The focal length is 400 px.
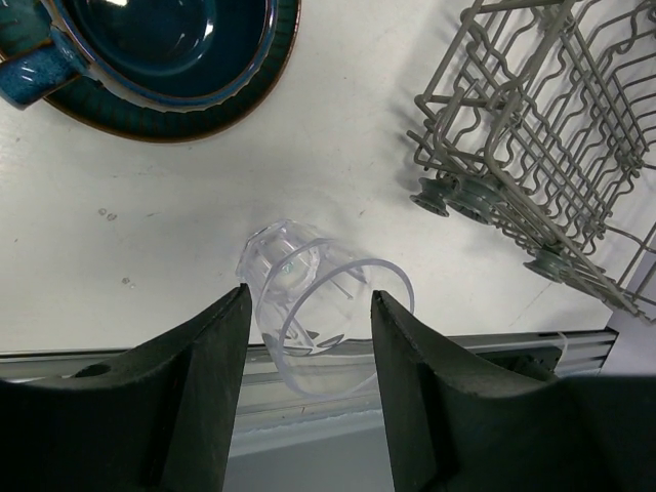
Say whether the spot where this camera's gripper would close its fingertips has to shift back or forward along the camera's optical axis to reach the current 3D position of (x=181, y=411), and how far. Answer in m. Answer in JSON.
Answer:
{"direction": "back", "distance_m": 0.068}

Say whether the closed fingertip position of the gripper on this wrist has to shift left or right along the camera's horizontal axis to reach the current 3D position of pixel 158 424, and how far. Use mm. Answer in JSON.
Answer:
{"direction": "left", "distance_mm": 24}

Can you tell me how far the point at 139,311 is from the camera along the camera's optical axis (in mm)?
240

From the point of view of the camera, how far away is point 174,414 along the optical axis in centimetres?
7.8

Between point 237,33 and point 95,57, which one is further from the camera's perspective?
point 237,33

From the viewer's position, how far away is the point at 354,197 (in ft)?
0.94

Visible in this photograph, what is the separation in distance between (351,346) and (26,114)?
0.883ft

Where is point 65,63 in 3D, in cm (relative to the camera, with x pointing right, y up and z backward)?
(-8.5, 6.1, -13.0)

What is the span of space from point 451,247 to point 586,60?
0.20 meters

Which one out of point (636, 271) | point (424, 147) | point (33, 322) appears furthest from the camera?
point (636, 271)

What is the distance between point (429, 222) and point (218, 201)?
179 millimetres

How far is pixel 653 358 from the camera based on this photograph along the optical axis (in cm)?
62.3

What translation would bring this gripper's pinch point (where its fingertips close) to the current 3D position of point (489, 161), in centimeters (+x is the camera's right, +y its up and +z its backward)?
(8.6, 6.1, -4.8)

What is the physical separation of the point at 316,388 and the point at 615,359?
1.959 feet

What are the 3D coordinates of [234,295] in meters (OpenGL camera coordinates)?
(-0.031, -0.016, -0.134)

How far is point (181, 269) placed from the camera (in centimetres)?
24.3

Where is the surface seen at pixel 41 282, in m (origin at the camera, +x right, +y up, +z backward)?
(-0.148, -0.017, -0.207)

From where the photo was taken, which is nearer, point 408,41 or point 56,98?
point 56,98

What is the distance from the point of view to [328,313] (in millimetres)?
315

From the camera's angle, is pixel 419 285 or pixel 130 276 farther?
pixel 419 285

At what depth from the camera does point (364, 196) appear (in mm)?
290

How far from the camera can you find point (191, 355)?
0.285 feet

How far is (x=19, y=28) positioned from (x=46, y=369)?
17.3cm

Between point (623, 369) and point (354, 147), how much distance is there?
2.197 ft

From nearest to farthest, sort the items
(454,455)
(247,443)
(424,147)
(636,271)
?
(454,455)
(424,147)
(247,443)
(636,271)

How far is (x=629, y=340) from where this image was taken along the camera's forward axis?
2.130 feet

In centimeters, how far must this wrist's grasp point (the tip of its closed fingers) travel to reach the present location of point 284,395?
20.4
